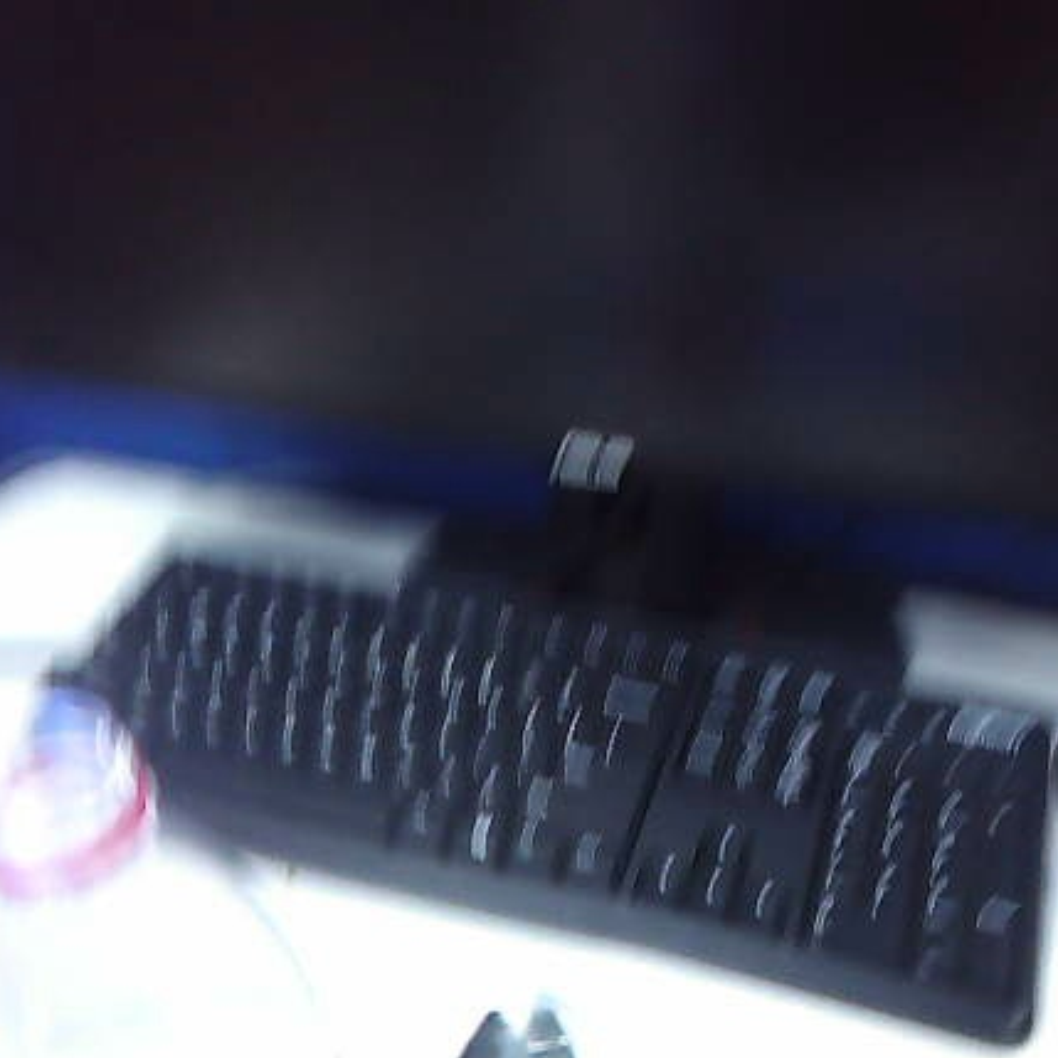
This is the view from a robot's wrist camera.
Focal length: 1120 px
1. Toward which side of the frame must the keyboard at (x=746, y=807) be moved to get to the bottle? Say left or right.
left
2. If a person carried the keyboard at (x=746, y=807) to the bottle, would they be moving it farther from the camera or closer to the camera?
closer
